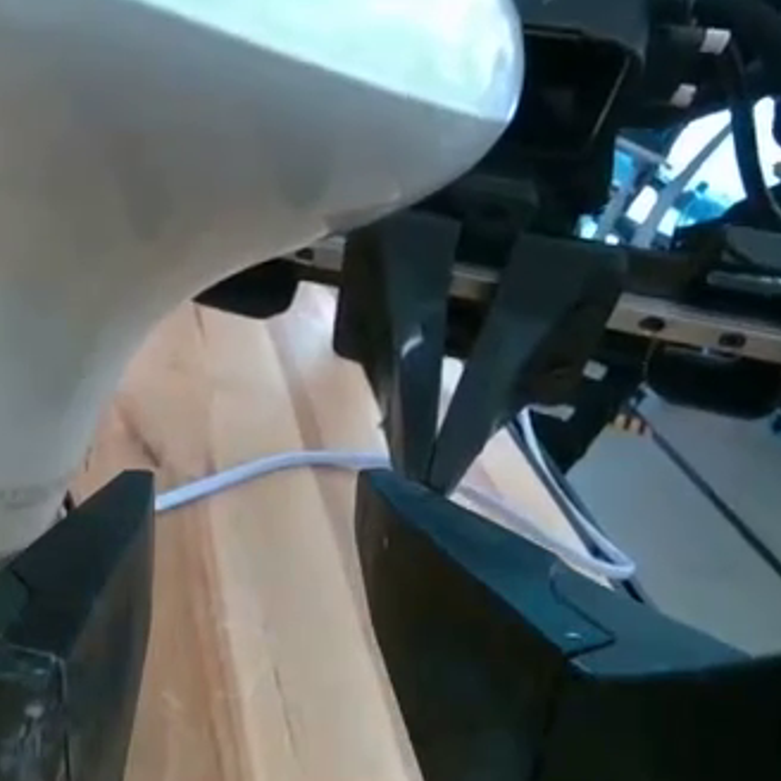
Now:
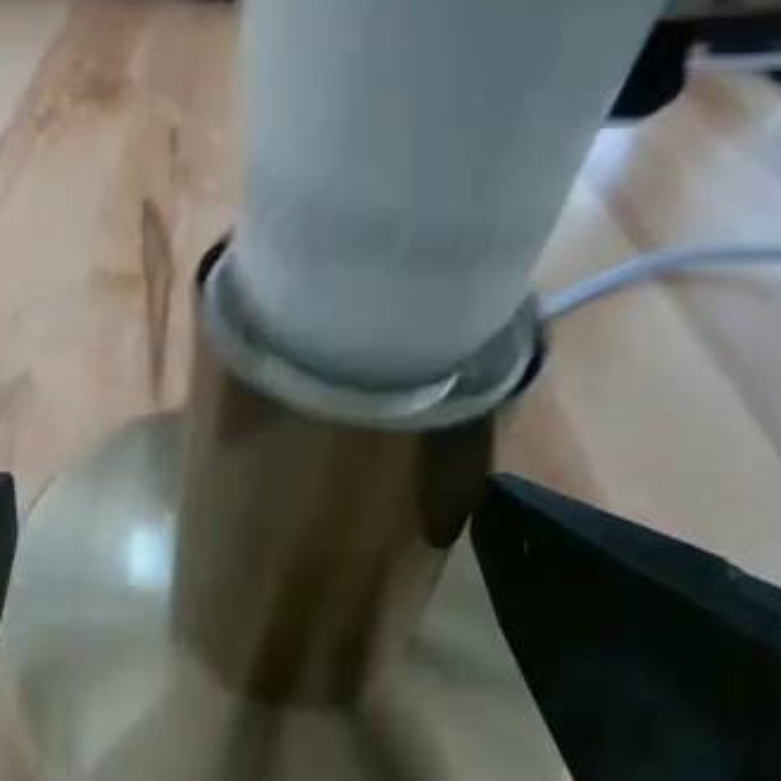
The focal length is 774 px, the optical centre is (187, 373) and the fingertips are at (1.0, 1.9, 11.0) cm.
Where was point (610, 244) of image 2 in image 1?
[285, 431]
